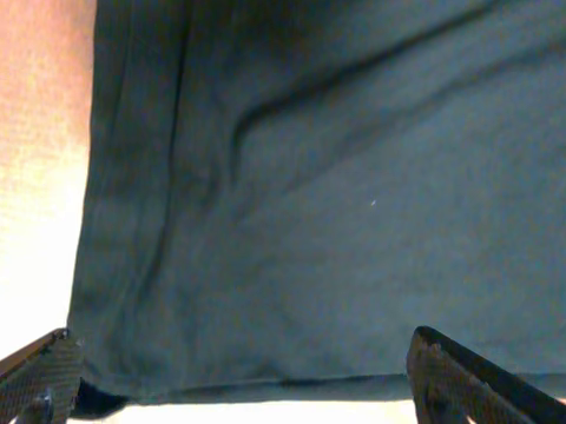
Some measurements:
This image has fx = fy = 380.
Projected onto the approach axis, the distance from the fingertips to the black garment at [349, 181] comes to 12.2 cm.
The lateral move that lines the hand up with the black garment is 6.1 cm right.
